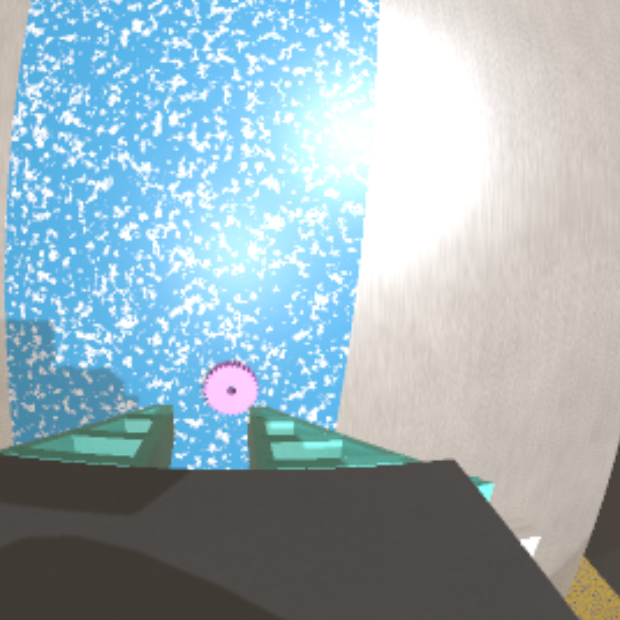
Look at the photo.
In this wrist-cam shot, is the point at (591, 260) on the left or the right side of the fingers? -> right
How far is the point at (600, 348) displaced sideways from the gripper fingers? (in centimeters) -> right 35.6 centimeters
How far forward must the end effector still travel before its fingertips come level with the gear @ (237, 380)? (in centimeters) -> approximately 23.8 centimeters
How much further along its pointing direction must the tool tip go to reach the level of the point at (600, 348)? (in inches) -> approximately 9.6 inches
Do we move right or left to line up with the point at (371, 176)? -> right
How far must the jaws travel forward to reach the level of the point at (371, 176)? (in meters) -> approximately 0.252 meters
